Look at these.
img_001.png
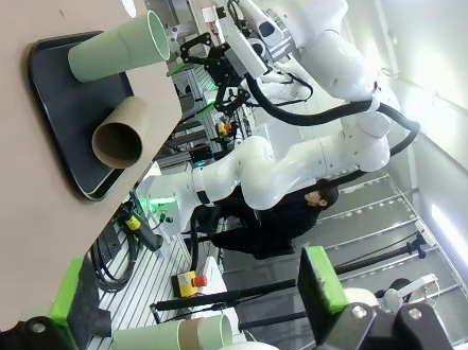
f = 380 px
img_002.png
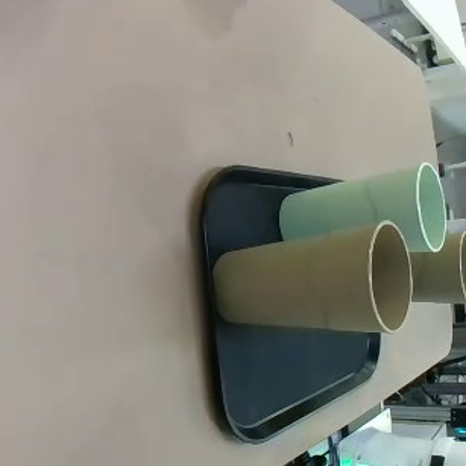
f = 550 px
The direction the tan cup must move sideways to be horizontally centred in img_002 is left.
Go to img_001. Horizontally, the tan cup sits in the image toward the left.
